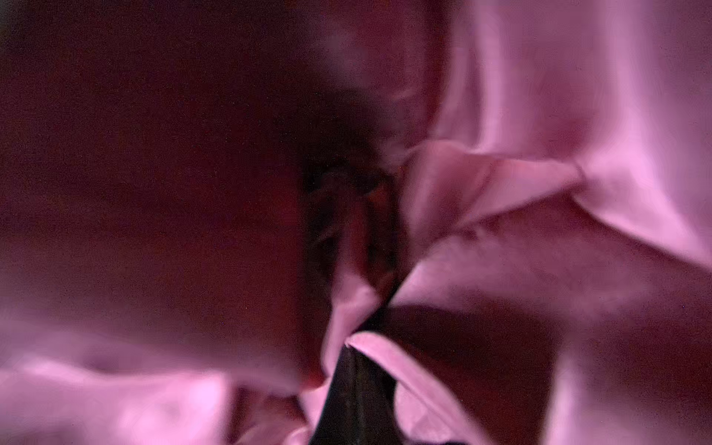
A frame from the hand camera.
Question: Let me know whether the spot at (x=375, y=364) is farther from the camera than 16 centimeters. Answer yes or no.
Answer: No

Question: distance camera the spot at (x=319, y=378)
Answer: 12.7 centimeters

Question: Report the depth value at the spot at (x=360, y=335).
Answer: 9.8 centimeters

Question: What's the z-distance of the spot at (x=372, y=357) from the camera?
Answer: 8.9 centimeters

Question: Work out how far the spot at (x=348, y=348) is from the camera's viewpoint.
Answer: 9.1 centimeters

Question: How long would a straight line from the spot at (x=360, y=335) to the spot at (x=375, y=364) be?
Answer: 1.3 centimeters

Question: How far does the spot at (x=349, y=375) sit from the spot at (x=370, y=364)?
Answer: 0.9 centimeters

